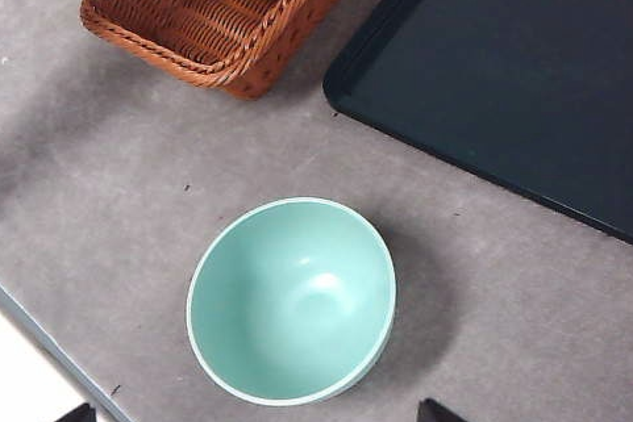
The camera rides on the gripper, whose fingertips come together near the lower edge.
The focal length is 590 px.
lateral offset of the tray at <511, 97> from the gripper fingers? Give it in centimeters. 15.9 right
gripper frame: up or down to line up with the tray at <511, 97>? up
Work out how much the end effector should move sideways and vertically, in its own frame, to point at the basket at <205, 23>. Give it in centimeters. 4.2 left / 9.1 up
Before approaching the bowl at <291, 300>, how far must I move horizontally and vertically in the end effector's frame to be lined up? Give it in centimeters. 2.2 right / 7.7 down
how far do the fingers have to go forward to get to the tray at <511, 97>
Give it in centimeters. 28.3
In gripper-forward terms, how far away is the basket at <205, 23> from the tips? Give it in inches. 17.1
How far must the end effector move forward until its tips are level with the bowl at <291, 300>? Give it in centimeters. 24.2
